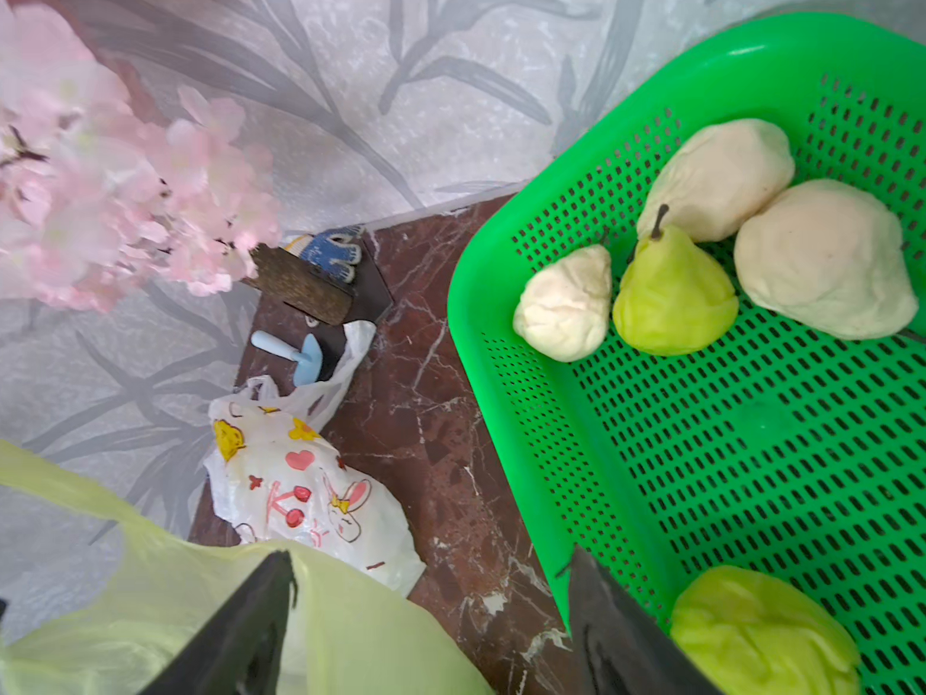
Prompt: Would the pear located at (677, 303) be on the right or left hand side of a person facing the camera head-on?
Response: left

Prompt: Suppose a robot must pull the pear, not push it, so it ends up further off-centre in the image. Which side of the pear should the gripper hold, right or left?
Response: right

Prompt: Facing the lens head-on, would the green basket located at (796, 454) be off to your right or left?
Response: left

